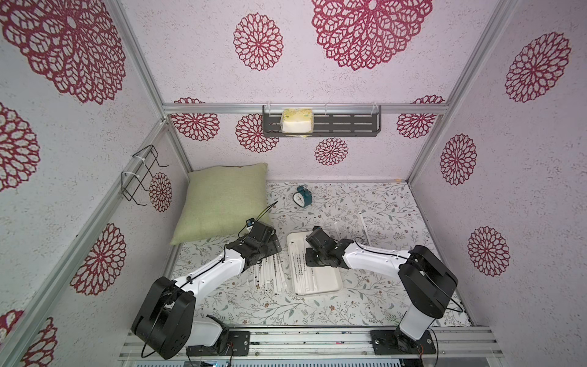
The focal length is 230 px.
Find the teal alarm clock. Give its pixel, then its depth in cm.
(303, 196), 108.1 cm
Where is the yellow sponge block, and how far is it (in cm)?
(297, 121), 92.2 cm
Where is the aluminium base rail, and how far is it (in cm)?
(454, 342), 77.2 cm
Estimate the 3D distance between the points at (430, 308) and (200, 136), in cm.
107.5
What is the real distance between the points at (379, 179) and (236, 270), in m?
0.986
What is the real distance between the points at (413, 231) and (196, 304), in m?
0.944
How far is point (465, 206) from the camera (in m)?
0.901
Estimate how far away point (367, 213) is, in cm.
111.0
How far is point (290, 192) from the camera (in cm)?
119.9
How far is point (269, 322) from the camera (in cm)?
80.2
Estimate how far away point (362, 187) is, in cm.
122.4
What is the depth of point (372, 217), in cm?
109.0
